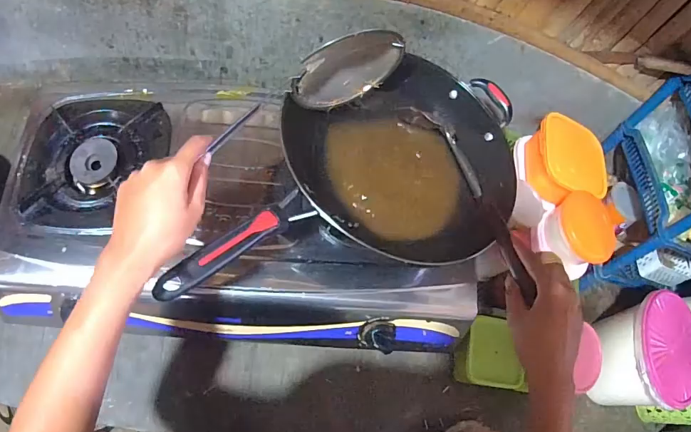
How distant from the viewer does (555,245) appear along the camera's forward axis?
69.2 centimetres

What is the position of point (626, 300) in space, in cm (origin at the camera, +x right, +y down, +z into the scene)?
(67.1, 15.7, 87.2)

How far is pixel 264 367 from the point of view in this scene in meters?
0.614

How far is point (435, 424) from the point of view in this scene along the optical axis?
641 mm

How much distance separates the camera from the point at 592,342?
606 mm

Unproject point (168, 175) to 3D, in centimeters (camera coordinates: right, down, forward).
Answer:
(-14.5, -3.8, 34.5)

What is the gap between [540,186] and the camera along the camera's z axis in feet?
2.391

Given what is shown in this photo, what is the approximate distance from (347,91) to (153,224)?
1.087 feet

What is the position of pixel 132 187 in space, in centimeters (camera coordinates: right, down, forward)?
(-18.0, -3.1, 34.5)

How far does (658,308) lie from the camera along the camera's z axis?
2.034 feet

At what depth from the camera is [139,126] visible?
584 millimetres

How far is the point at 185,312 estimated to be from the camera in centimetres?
53.2

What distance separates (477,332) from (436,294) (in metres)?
0.102

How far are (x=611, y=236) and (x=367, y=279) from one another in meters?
0.456

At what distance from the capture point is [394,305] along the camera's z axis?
1.962 feet
